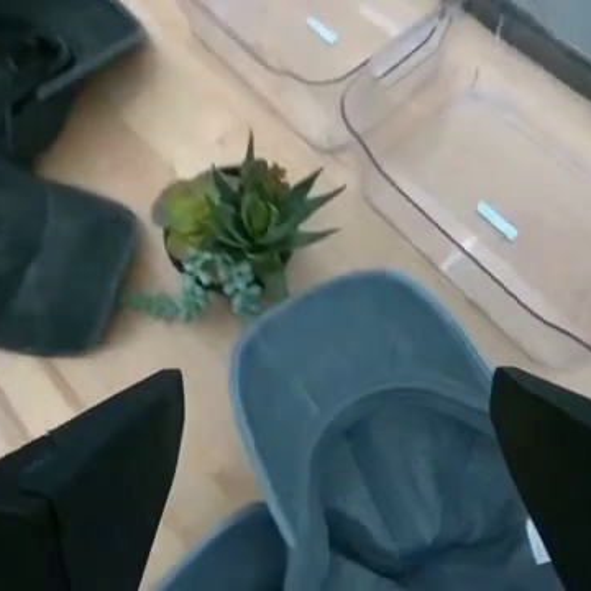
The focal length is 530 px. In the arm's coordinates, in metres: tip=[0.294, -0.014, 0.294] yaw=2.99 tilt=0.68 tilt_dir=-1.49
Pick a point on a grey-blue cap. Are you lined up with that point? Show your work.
Grey-blue cap: pixel (388, 417)
Going straight down, the gripper lands at: (370, 439)
Error right in the image: about 0.014 m
Error up in the image: about 0.014 m
Image right, in the arm's axes = (cos(yaw), sin(yaw)) = (cos(2.99), sin(2.99)) = (-0.989, 0.151)
Image up, in the arm's axes = (-sin(yaw), cos(yaw)) = (-0.151, -0.989)
Move = error right * image right + error up * image up = 0.014 * (-0.989, 0.151) + 0.014 * (-0.151, -0.989) = (-0.016, -0.012) m
Target = tip + move = (0.294, -0.014) + (-0.016, -0.012) = (0.278, -0.026) m
Distance to move = sqrt((-0.016)^2 + (-0.012)^2) = 0.02000 m
Lined up (within 0.02 m)? 0.02000 >= 0.02, so no
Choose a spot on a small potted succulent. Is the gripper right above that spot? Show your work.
Small potted succulent: pixel (237, 222)
Going straight down, the gripper lands at: (370, 439)
Error right in the image: about -0.080 m
Error up in the image: about 0.139 m
Image right, in the arm's axes = (cos(yaw), sin(yaw)) = (cos(2.99), sin(2.99)) = (-0.989, 0.151)
Image up, in the arm's axes = (-sin(yaw), cos(yaw)) = (-0.151, -0.989)
Move = error right * image right + error up * image up = -0.080 * (-0.989, 0.151) + 0.139 * (-0.151, -0.989) = (0.058, -0.150) m
Target = tip + move = (0.294, -0.014) + (0.058, -0.150) = (0.352, -0.164) m
Distance to move = sqrt(0.058^2 + (-0.150)^2) = 0.161 m
Lined up (within 0.02 m)? 0.161 >= 0.02, so no
